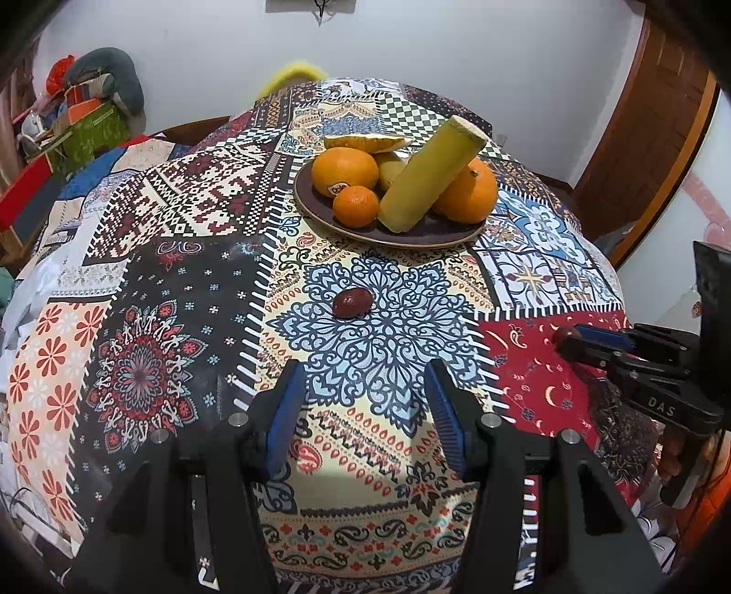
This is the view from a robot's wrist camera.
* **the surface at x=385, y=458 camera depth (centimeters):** 12.0
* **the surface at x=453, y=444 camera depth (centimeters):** 7.0
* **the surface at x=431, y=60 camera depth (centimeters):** 104.5
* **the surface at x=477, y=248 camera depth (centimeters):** 24.2
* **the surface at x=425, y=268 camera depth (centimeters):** 22.0
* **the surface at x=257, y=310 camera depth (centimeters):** 16.9
